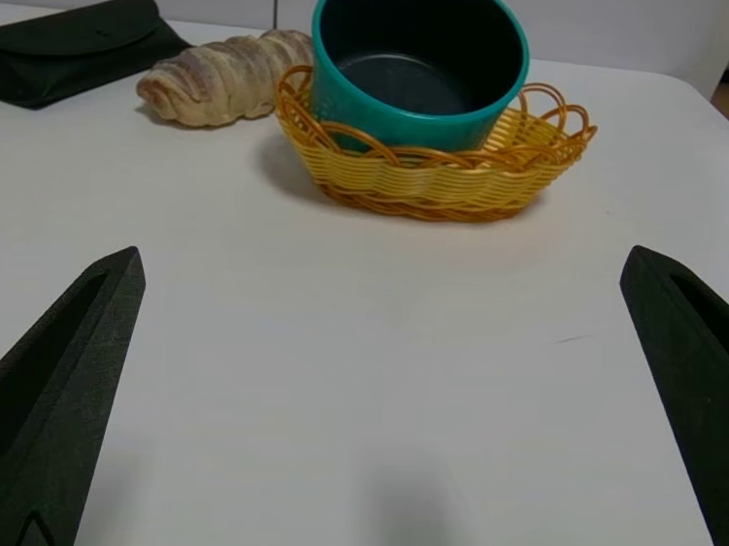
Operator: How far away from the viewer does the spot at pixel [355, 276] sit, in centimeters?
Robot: ~31.6 cm
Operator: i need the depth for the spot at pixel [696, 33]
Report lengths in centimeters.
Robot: ~60.7 cm
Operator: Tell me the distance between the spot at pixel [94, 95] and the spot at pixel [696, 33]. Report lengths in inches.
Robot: ~21.1 in
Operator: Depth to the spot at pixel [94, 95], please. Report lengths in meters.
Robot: ~0.457 m
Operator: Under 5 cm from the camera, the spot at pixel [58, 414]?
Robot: no
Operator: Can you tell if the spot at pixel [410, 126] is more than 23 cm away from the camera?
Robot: yes
